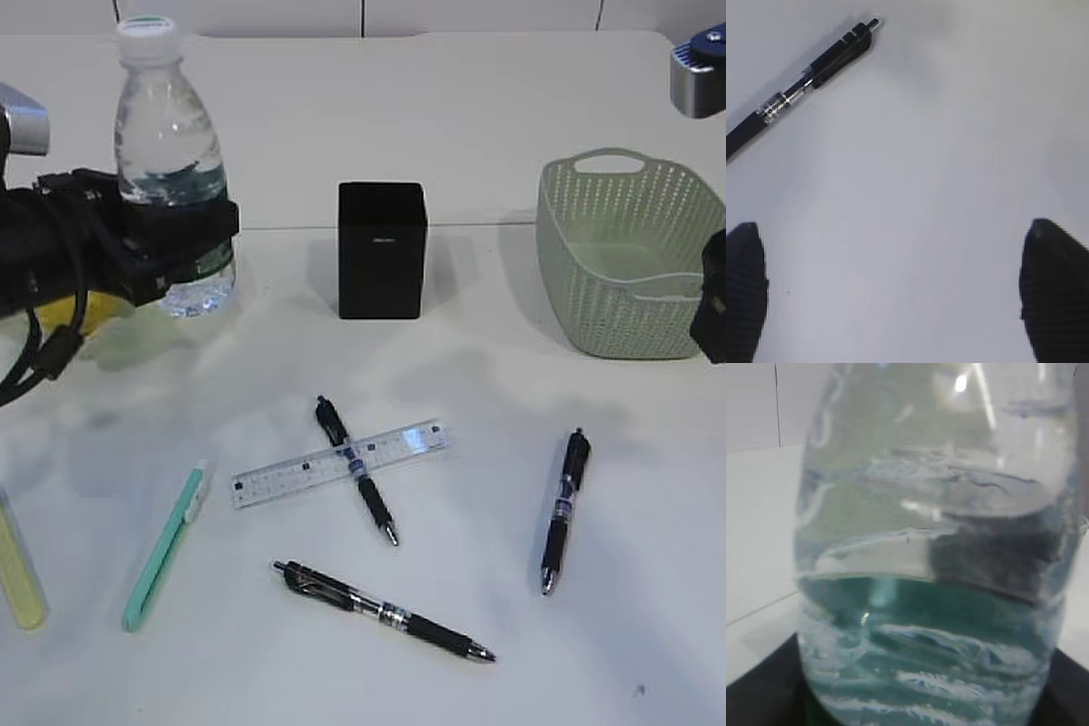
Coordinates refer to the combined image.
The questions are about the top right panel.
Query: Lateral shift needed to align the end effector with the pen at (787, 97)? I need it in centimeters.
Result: Left by 6.0 centimeters.
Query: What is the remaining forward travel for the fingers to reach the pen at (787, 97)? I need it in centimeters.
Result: 18.6 centimeters.
